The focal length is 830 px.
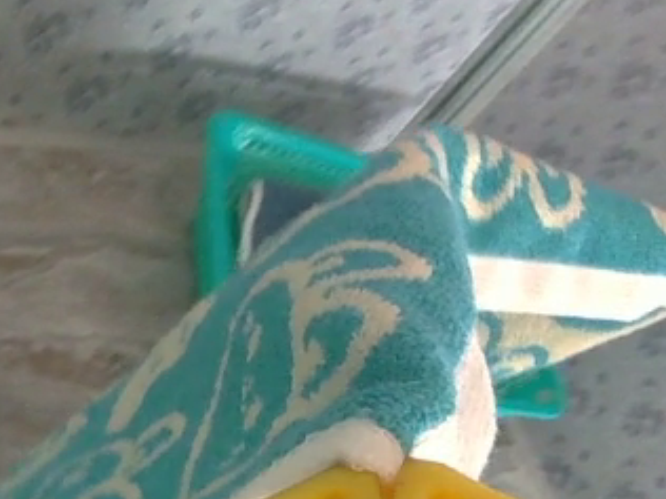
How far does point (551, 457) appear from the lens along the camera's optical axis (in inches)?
35.83

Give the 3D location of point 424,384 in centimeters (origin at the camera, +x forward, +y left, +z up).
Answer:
(10.3, -1.1, -1.7)

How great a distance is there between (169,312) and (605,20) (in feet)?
1.756

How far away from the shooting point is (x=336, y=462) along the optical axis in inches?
3.61

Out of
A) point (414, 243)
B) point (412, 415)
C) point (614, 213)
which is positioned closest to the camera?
point (412, 415)

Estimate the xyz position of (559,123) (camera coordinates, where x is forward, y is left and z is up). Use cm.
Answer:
(89.4, -25.0, 13.9)

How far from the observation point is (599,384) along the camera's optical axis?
86.4cm

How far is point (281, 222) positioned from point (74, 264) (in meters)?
0.190

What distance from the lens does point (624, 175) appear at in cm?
83.7

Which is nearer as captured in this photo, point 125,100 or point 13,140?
point 13,140

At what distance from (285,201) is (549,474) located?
1.404 feet

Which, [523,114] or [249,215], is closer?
[249,215]

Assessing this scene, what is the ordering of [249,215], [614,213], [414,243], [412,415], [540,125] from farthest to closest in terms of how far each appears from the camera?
[540,125]
[249,215]
[614,213]
[414,243]
[412,415]

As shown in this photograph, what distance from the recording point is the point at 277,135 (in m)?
0.755

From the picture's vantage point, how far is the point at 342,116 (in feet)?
3.125

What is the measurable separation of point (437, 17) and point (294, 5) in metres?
0.177

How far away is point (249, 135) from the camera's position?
29.19 inches

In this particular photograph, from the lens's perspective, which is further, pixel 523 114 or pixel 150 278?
pixel 523 114

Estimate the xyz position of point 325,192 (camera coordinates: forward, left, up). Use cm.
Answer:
(80.4, 0.7, 5.6)

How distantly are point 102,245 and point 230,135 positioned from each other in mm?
143

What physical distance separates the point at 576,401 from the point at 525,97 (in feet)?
1.119

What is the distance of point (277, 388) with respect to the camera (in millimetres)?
121

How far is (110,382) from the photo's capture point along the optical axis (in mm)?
641
